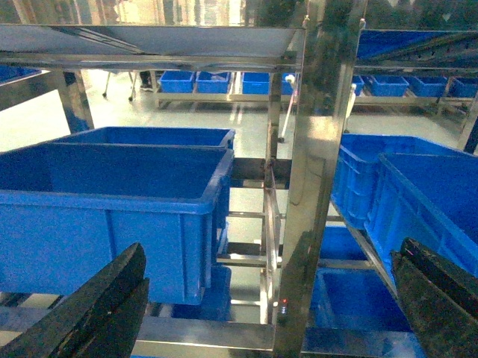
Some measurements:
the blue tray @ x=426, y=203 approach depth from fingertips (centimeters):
26
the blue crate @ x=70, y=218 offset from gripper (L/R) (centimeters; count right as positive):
-24
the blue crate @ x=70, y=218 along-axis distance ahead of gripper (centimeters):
25
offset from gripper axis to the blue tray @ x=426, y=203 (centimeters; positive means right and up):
[24, -16]
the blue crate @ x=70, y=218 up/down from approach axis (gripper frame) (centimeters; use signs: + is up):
-17
